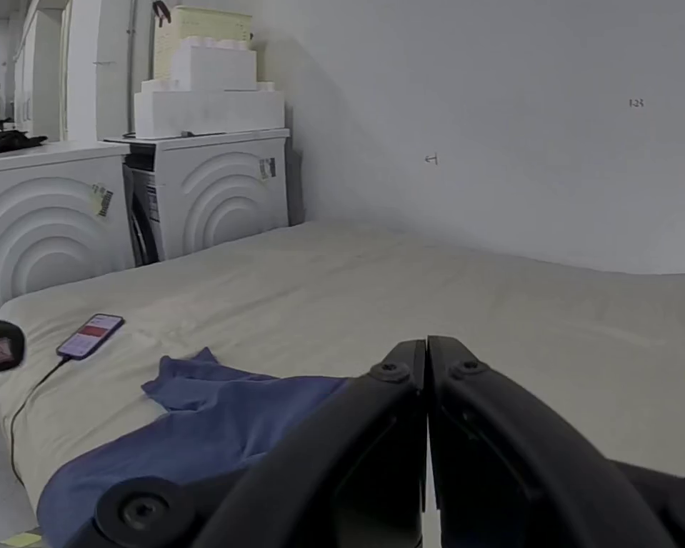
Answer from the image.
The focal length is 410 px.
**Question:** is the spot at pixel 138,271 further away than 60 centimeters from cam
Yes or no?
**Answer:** Yes.

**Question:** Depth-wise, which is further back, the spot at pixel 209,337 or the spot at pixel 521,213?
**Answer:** The spot at pixel 521,213 is deeper.

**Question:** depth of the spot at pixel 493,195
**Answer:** Its depth is about 116.4 centimeters.

